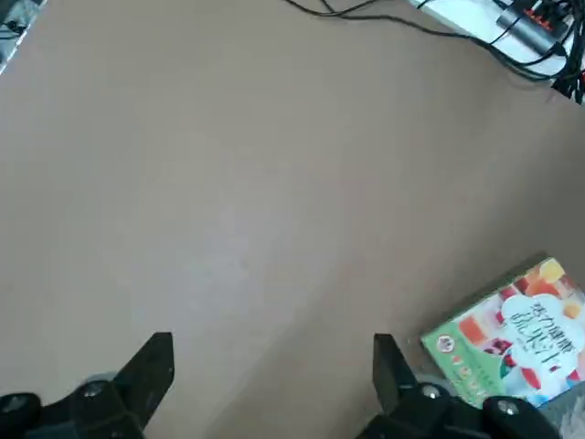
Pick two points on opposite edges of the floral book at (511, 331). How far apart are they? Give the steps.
Actual size ≈ 17.8 cm
Edge pixels: (485, 294), (556, 395)
Size in pixels = √((556 − 485)² + (395 − 294)²) = 123 px
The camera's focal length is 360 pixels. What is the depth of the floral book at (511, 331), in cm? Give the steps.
Distance = focal length × actual size / size in pixels = 360 × 17.8 / 123 = 52.1 cm
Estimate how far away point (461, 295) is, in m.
0.566
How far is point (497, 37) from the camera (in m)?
0.579
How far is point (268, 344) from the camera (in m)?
0.606
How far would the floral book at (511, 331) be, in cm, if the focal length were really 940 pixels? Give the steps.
Distance = focal length × actual size / size in pixels = 940 × 17.8 / 123 = 136.0 cm
